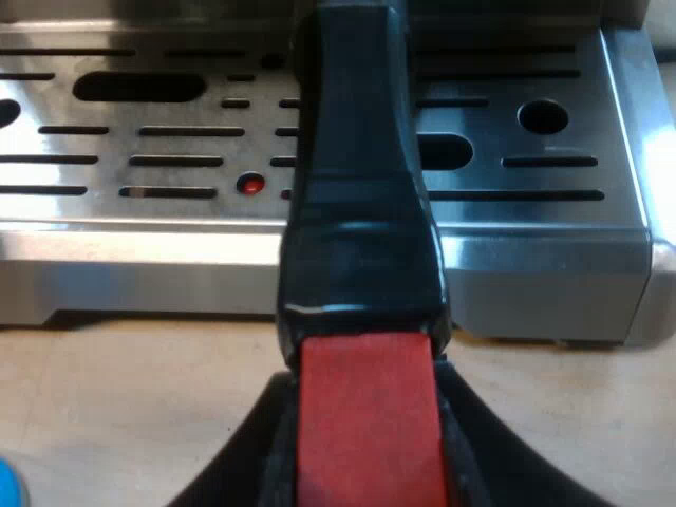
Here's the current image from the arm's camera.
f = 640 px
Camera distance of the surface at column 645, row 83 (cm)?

Approximately 26.0 cm.

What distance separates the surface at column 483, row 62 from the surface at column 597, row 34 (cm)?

My estimate is 5.1 cm.

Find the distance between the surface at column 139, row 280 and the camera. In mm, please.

Roughly 237 mm.

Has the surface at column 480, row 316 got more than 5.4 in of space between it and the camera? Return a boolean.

true

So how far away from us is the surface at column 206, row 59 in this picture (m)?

Its depth is about 0.282 m.

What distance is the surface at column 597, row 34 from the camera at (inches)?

That's 10.8 in.

